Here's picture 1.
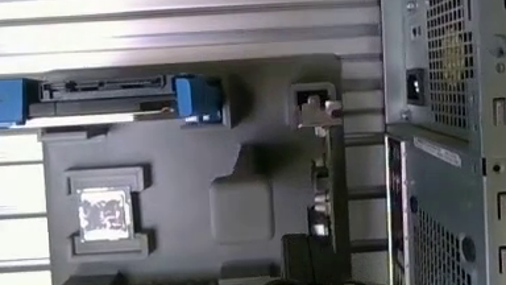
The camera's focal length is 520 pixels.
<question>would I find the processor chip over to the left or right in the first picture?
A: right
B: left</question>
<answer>B</answer>
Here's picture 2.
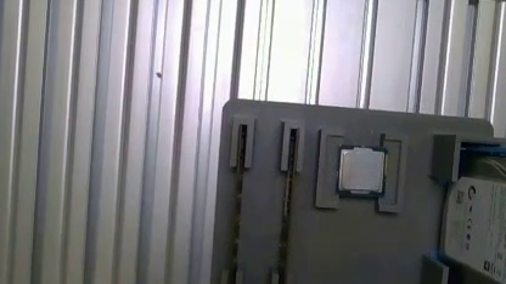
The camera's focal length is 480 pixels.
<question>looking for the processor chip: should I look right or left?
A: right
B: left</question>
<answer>A</answer>
